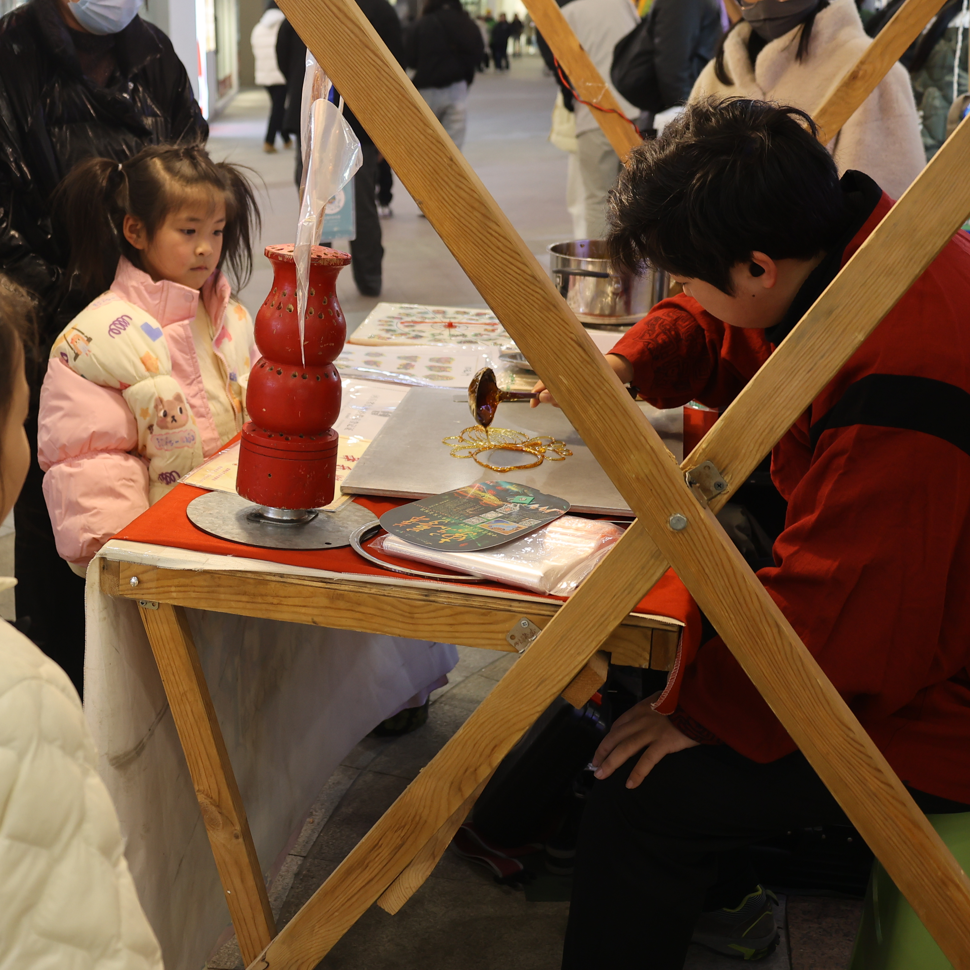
The real-world length of the red gourd-shaped wooden tool comes to approximately 34 cm.
The estimate for the length of the metal base plate is 26 cm.
Between the red gourd-shaped wooden tool at pixel column 295, row 387 and the clear plastic bag at pixel column 529, row 556, the distance is 37 cm.
